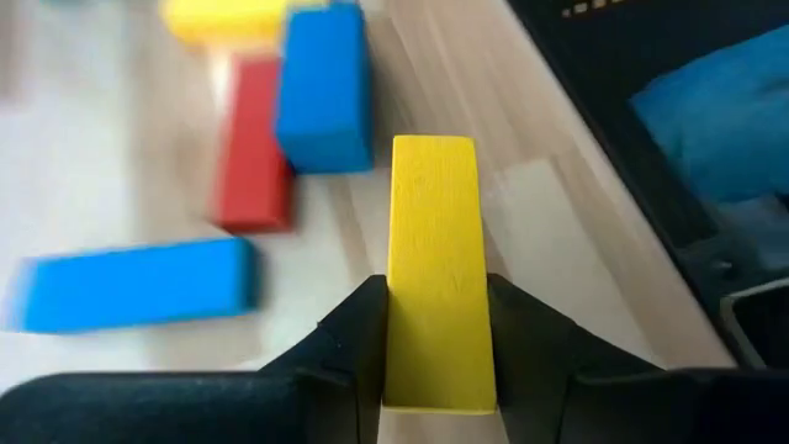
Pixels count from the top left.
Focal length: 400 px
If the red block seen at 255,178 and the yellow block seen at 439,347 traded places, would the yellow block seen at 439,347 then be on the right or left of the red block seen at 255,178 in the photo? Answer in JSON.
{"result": "left"}
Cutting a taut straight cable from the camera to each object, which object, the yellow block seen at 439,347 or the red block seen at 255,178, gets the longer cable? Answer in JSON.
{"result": "the red block"}
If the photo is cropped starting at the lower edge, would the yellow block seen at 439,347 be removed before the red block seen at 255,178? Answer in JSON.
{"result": "yes"}
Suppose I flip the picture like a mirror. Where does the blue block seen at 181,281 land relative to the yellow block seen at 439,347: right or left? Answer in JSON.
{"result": "right"}
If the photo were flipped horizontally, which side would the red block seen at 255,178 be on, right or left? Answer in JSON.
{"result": "right"}
